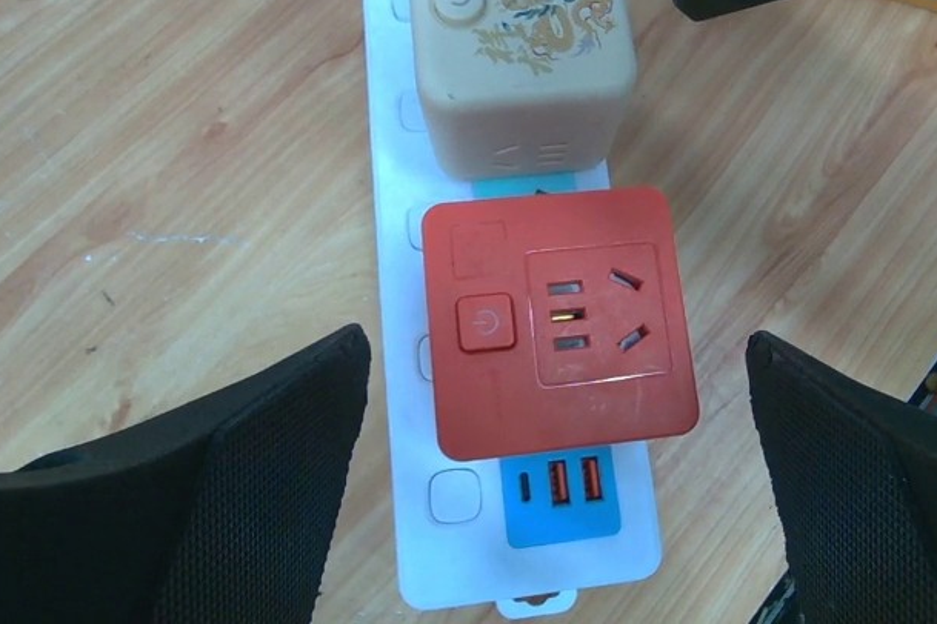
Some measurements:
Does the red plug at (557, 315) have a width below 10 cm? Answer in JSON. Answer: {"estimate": true}
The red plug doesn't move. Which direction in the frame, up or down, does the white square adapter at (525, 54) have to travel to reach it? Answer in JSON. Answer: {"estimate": "down"}
